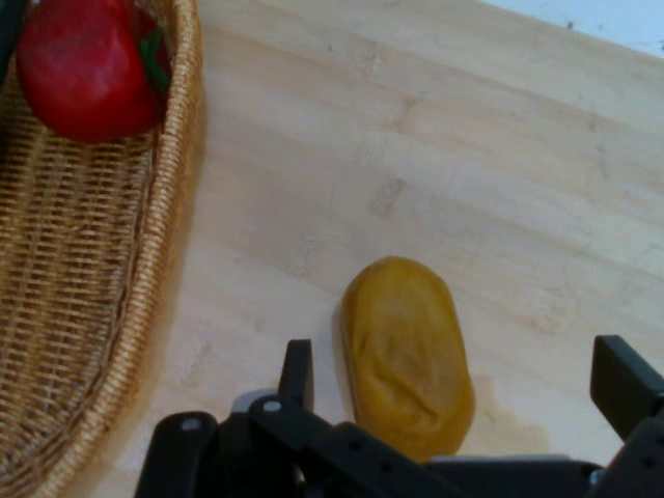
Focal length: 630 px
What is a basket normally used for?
Holding or carrying things

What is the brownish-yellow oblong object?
It looks like a potato, possibly a toy one.

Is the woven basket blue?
No, it's tan-brown.

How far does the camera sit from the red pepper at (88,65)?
around 29.2 centimetres

